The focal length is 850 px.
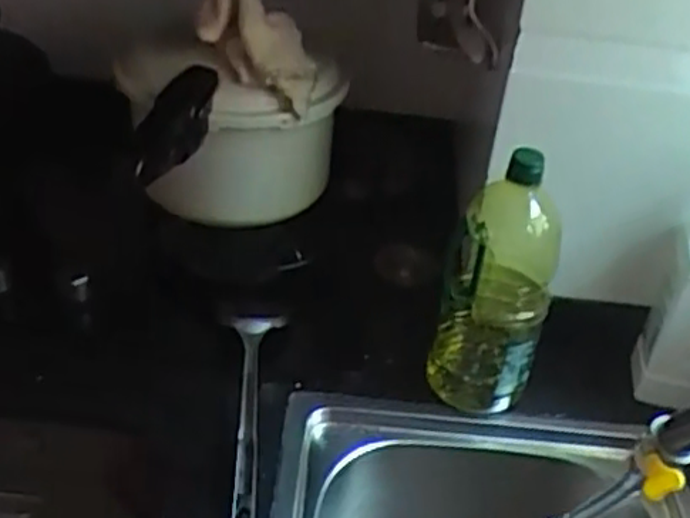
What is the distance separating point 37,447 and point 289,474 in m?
0.336

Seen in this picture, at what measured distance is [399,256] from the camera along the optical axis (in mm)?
1082

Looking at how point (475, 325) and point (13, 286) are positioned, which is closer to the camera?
point (475, 325)

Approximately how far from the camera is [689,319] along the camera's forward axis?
87.6cm

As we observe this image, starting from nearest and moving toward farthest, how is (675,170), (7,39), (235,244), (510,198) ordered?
1. (510,198)
2. (675,170)
3. (235,244)
4. (7,39)

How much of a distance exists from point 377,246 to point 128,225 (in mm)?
300

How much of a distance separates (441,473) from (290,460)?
18.0 cm

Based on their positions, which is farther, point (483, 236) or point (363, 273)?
point (363, 273)

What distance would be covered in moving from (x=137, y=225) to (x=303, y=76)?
0.850ft

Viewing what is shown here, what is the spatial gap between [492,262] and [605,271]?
174 millimetres

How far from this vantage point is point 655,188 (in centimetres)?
94.8

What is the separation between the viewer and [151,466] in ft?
3.462

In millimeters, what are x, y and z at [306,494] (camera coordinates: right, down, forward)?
(-38, 235, 852)

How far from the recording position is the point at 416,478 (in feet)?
3.099

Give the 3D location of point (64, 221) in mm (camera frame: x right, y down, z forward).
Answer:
(-341, -46, 1045)

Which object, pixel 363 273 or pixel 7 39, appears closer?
pixel 363 273

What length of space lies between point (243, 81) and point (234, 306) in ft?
0.850

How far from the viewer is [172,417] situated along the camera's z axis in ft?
3.393

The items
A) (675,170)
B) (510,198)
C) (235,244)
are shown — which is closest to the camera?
(510,198)

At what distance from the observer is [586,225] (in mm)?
967

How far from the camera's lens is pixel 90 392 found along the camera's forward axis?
1021 mm

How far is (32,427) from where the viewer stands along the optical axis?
3.264 feet

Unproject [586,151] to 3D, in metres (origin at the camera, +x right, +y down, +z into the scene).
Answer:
(0.263, -0.117, 0.919)
